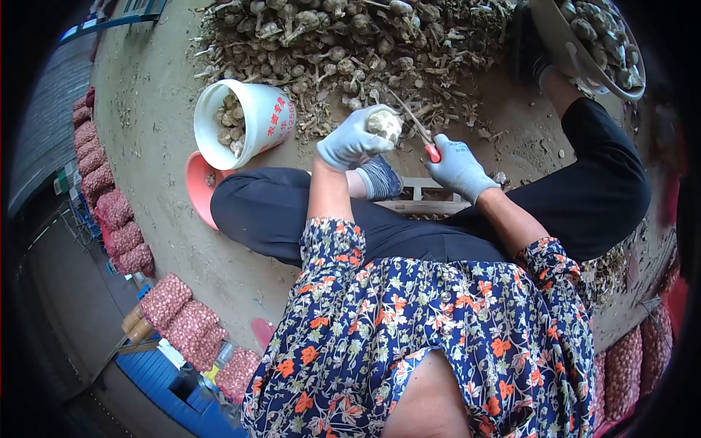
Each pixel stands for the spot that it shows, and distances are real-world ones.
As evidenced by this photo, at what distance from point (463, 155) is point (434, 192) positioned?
317mm

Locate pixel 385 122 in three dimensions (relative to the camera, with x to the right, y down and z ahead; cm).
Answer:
(5.0, -15.0, 29.8)

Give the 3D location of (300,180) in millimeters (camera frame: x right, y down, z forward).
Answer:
(-104, -94, 447)

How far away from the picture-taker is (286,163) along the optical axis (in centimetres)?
71.6

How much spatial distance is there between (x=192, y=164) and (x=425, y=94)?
3.193 ft

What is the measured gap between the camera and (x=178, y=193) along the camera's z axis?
3.691ft

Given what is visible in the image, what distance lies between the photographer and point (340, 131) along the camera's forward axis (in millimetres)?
322

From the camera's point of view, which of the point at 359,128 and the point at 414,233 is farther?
the point at 414,233

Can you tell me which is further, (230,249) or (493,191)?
(230,249)

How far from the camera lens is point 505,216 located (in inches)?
10.44

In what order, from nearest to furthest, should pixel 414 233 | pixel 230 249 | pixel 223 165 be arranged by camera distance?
pixel 414 233 → pixel 223 165 → pixel 230 249

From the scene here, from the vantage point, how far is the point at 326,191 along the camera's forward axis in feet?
1.133

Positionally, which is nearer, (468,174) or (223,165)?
(468,174)

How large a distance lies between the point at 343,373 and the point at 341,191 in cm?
26.6

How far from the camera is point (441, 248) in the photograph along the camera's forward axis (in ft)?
0.976

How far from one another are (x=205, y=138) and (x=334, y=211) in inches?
21.03

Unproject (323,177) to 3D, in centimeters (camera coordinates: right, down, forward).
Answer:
(-4.3, -7.8, 34.4)

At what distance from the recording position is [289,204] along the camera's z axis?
38.2 centimetres

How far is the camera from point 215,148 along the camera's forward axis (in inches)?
22.76

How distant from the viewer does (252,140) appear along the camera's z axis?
0.485m

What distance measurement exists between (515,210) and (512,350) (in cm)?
20.0

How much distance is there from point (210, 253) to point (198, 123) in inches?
40.67

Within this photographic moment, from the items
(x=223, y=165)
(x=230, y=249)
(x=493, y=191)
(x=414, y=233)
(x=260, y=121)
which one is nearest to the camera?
(x=493, y=191)
